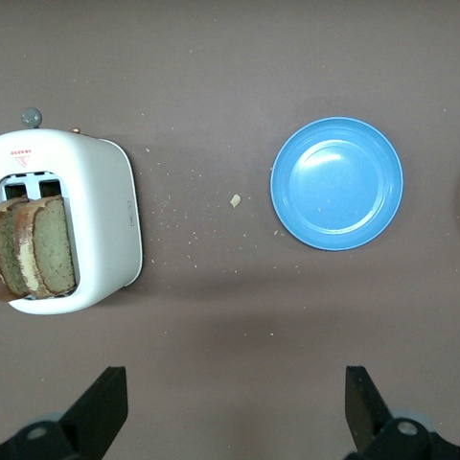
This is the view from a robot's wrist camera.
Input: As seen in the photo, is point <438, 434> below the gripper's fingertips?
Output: yes
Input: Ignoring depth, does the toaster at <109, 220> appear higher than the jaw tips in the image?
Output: yes
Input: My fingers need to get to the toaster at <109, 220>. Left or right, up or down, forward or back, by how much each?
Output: left 7.3 inches, then up 2.0 inches, then forward 12.5 inches
